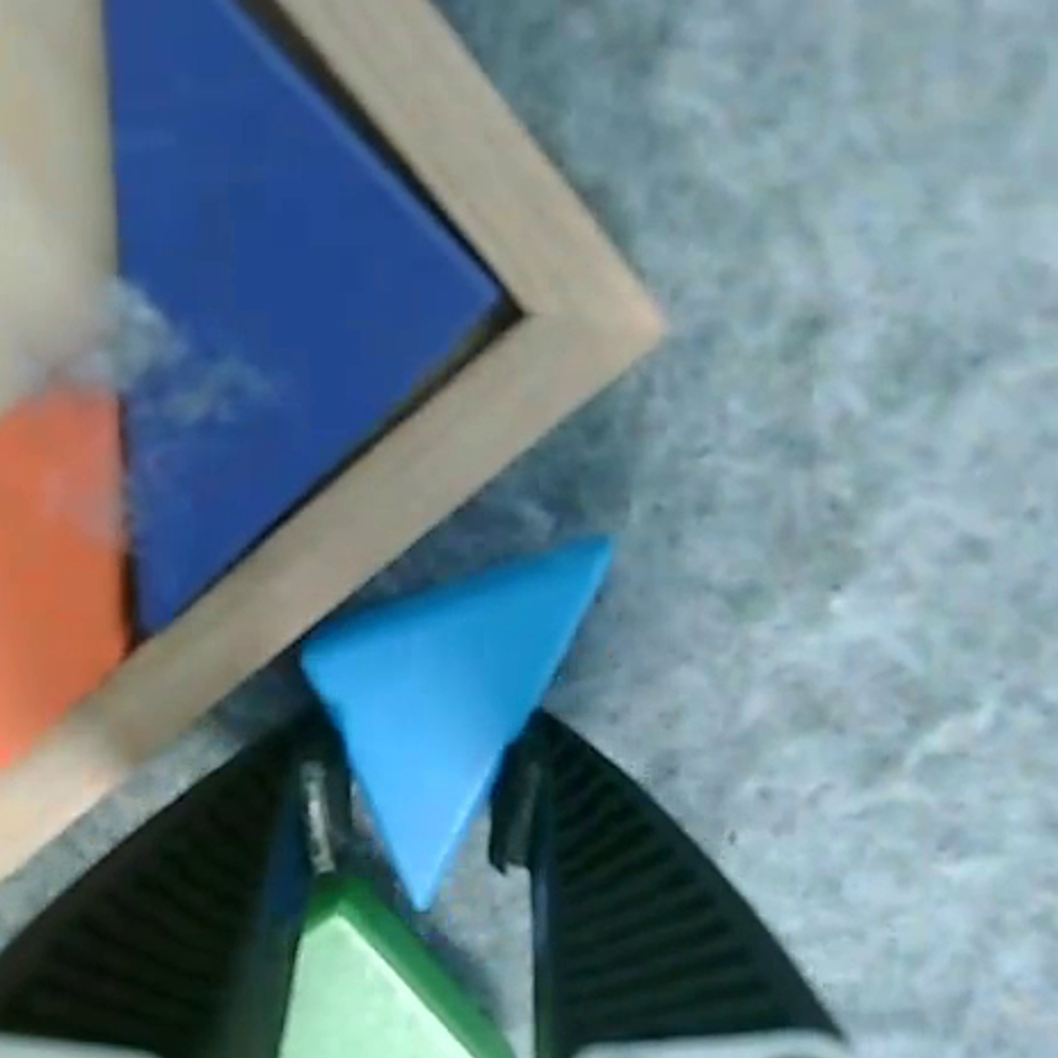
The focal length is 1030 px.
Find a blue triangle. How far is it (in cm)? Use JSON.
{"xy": [428, 679], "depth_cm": 10.5}
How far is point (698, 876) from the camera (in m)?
0.095
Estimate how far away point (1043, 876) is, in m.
0.128
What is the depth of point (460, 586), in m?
0.106
